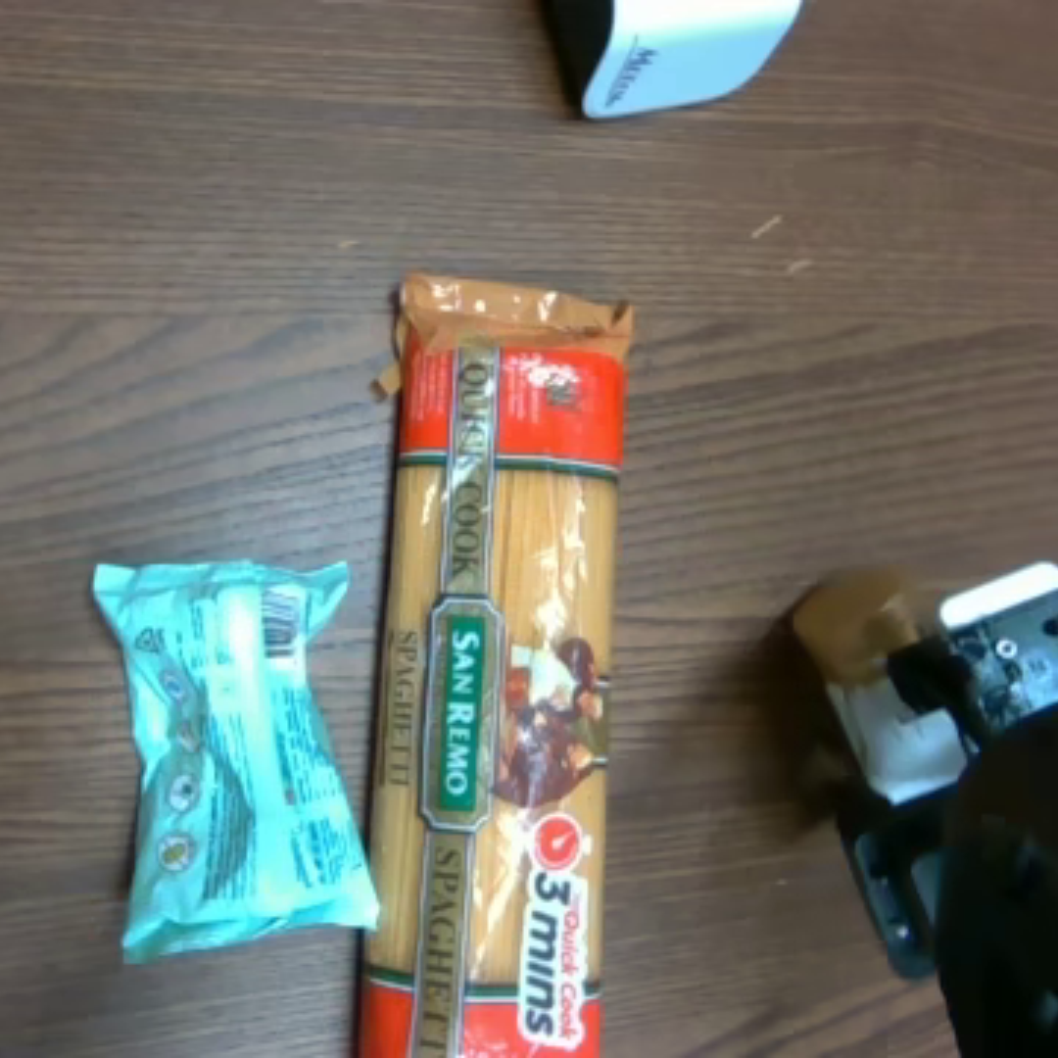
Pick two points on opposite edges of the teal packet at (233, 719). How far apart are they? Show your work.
True span ≈ 12.3 cm
Opposite edges: (221, 564), (252, 939)
Span in pixels = √((252 − 221)² + (939 − 564)²) = 376 px
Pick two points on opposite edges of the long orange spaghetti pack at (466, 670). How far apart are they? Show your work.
True span ≈ 7.9 cm
Opposite edges: (382, 666), (605, 677)
Span in pixels = √((605 − 382)² + (677 − 666)²) = 223 px
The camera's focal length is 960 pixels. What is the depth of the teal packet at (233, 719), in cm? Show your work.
Distance = focal length × true span ÷ span in pixels = 960 × 12.3 ÷ 376 = 31.4 cm
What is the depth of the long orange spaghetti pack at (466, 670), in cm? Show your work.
Distance = focal length × true span ÷ span in pixels = 960 × 7.9 ÷ 223 = 34.0 cm
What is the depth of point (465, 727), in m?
0.33
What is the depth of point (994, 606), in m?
0.29
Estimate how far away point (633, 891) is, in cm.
37.0
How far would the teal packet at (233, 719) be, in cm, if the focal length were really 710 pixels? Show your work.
Distance = focal length × true span ÷ span in pixels = 710 × 12.3 ÷ 376 = 23.2 cm
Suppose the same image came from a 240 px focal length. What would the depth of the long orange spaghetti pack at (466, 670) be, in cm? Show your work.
Distance = focal length × true span ÷ span in pixels = 240 × 7.9 ÷ 223 = 8.5 cm
